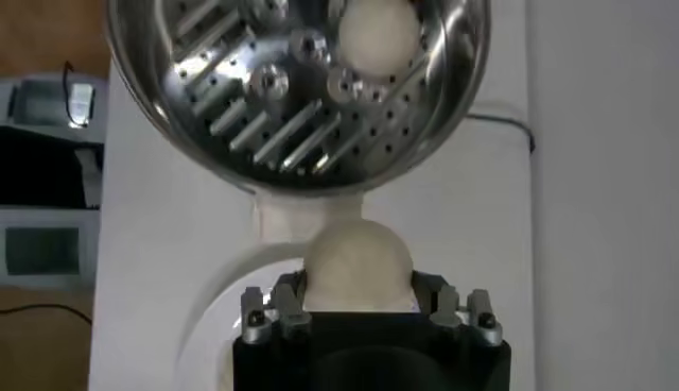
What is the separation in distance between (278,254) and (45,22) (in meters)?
1.326

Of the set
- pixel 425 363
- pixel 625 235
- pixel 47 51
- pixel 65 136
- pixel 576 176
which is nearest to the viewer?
pixel 425 363

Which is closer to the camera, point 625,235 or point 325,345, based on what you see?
point 325,345

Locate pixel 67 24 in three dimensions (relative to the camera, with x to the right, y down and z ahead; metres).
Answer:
(-0.936, -0.582, 1.168)

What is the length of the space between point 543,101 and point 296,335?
1.732 ft

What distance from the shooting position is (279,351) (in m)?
0.137

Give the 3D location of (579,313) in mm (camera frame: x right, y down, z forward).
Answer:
(311, 154, 454)

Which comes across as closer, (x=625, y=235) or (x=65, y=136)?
(x=625, y=235)

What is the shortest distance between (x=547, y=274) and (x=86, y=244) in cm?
104.7

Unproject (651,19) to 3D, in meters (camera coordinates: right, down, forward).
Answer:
(0.323, -0.185, 0.362)

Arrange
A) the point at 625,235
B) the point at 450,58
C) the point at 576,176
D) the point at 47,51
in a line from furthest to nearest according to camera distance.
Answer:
the point at 47,51 > the point at 576,176 > the point at 625,235 > the point at 450,58

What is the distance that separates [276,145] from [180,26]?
14.1 cm

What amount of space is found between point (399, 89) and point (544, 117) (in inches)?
11.66

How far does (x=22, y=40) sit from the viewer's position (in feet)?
3.754

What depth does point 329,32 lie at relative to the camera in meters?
0.339

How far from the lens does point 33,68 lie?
1141 millimetres

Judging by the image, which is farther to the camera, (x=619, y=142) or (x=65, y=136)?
(x=65, y=136)

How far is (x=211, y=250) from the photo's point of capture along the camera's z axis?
0.449 metres

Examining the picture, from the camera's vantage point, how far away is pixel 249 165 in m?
0.317

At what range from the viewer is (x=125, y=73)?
0.814 ft

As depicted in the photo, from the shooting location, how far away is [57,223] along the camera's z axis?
88.5 centimetres

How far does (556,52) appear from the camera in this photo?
0.490 m

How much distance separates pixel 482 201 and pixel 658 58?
0.243 meters
